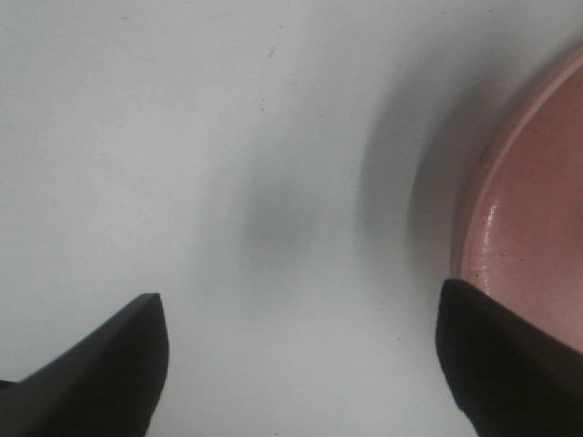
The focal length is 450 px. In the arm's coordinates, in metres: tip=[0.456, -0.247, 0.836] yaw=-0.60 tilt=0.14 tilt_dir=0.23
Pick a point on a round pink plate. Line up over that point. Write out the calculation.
Round pink plate: at (519, 223)
Where the gripper would land: (270, 227)
Error right in the picture: about 0.108 m
Error up in the picture: about 0.001 m
Picture right, in the arm's axes = (cos(yaw), sin(yaw)) = (cos(-0.60), sin(-0.60)) = (0.825, -0.565)
Picture up, in the arm's axes = (-sin(yaw), cos(yaw)) = (0.565, 0.825)
Move = error right * picture right + error up * picture up = 0.108 * (0.825, -0.565) + 0.001 * (0.565, 0.825) = (0.090, -0.060) m
Goal = tip + move = (0.456, -0.247) + (0.090, -0.060) = (0.546, -0.307) m
Distance to move = sqrt(0.090^2 + (-0.060)^2) = 0.108 m
Lined up to begin with (within 0.02 m)? 0.108 >= 0.02, so no
